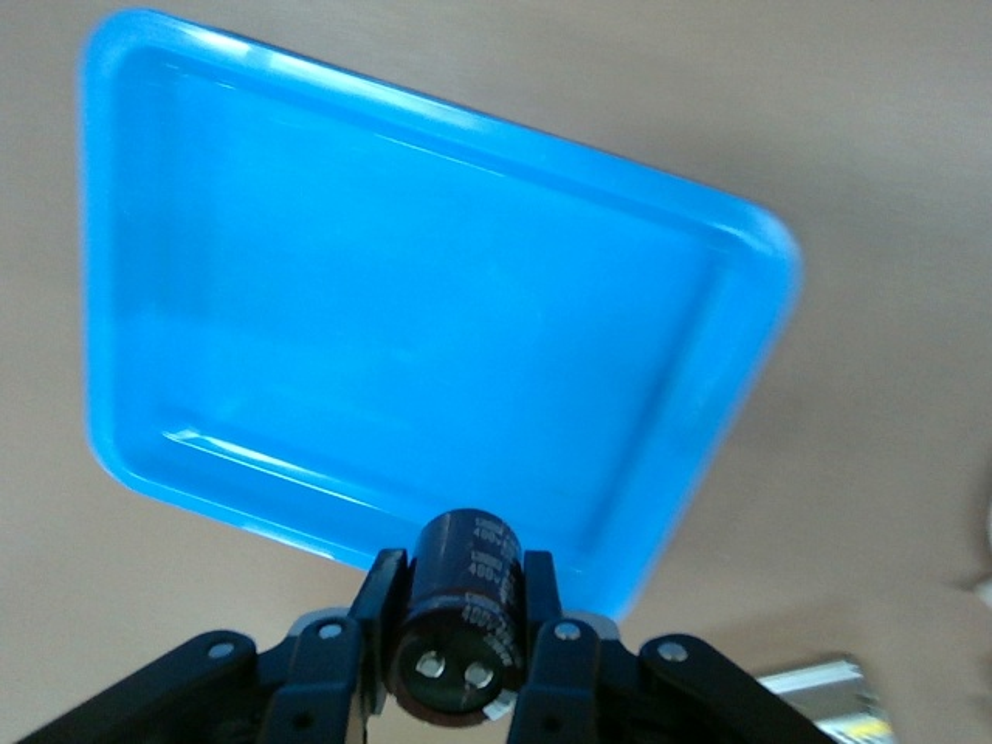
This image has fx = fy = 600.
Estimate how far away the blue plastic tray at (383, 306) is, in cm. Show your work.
Actual size ≈ 33.2 cm
Edge pixels: (85, 233), (718, 434)
Apparent size = √((718 - 85)² + (434 - 233)²) = 664 px
Distance = focal length · actual size / apparent size = 600 · 33.2 / 664 = 30.0 cm
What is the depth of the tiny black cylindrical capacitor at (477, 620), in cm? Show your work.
Actual size ≈ 2.5 cm
Edge pixels: (406, 608), (523, 628)
Apparent size = √((523 - 406)² + (628 - 608)²) = 119 px
Distance = focal length · actual size / apparent size = 600 · 2.5 / 119 = 12.6 cm
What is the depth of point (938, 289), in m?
0.285
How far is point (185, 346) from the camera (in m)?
0.350
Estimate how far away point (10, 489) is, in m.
0.415
